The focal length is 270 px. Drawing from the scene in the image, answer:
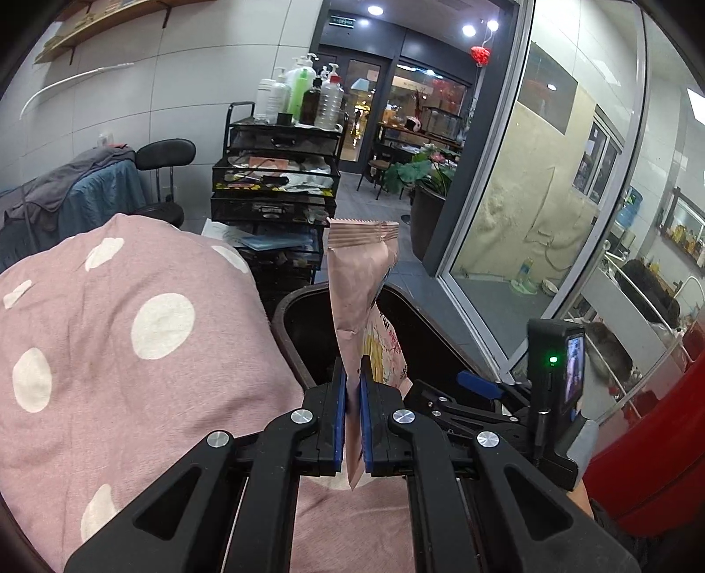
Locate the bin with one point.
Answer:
(291, 326)

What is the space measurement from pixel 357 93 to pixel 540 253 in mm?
3529

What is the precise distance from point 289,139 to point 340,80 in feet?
0.81

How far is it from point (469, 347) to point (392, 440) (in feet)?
4.55

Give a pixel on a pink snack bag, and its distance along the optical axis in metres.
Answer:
(359, 287), 0.103 metres

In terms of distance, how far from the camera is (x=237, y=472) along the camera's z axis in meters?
0.06

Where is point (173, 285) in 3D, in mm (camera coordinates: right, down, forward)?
(-181, -10, 229)

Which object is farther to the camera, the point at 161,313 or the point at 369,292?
the point at 161,313

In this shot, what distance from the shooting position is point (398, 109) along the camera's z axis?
3.54m

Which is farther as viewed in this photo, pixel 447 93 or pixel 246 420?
pixel 447 93

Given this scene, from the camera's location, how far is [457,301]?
158.7 centimetres

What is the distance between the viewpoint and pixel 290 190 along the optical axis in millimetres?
626

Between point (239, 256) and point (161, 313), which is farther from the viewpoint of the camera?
point (239, 256)

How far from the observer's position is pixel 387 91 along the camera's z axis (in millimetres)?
3319

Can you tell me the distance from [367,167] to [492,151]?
9.655 ft

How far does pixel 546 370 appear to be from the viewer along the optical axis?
0.13m

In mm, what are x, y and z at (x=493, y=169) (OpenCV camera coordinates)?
(794, -720, 1275)

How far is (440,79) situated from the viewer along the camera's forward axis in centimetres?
323.8

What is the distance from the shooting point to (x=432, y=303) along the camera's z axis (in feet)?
5.09
